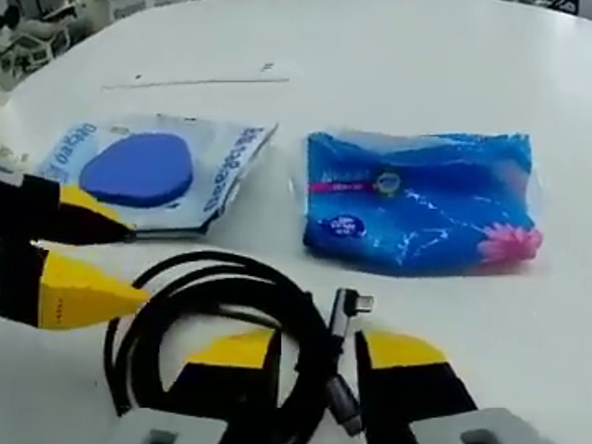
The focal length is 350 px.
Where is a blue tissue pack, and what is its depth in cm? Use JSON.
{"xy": [403, 204], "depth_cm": 19.0}
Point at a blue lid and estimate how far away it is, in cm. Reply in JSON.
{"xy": [143, 170], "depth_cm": 26.1}
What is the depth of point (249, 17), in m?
0.666
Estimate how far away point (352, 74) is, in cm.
38.3
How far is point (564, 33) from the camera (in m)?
0.543
